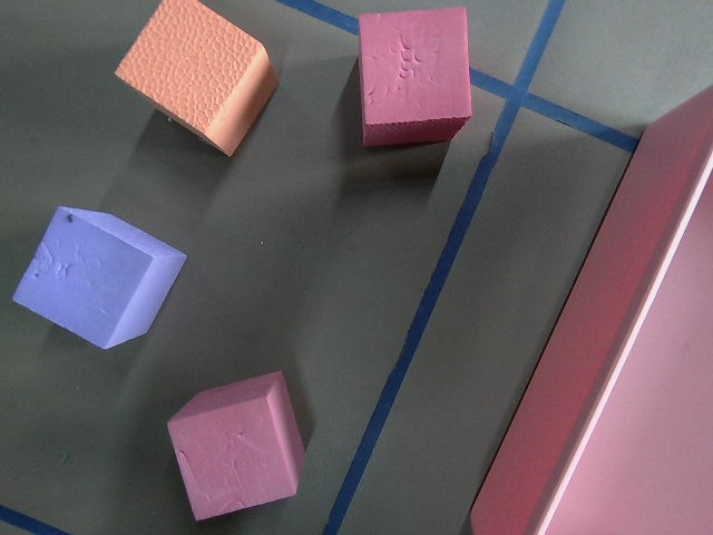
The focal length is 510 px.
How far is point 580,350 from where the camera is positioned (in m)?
0.29

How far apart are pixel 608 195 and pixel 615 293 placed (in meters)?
0.10

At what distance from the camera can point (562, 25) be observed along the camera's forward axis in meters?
0.34

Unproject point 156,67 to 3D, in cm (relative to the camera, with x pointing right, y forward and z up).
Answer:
(-11.0, 28.1, 10.8)

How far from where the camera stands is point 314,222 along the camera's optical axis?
13.49 inches

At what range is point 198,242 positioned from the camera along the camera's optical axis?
0.34 m

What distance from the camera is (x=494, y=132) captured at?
0.34 meters

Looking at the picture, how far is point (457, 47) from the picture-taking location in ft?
0.93

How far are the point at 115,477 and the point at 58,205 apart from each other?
186 millimetres

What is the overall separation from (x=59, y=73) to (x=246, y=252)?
172mm

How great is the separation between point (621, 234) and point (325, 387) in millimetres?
207

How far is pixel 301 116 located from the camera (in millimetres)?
341

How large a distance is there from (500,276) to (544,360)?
0.06 meters

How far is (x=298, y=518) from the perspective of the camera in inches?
13.67

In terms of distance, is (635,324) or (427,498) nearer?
(635,324)

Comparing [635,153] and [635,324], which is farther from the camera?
[635,153]

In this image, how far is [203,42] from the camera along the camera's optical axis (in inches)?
11.10

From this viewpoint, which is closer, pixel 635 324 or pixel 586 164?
pixel 635 324

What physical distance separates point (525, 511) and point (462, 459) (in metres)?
0.08

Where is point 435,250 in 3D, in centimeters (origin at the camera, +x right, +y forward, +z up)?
(5.1, 34.3, 1.0)

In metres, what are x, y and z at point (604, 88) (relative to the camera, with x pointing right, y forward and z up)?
(0.163, 0.341, 0.118)
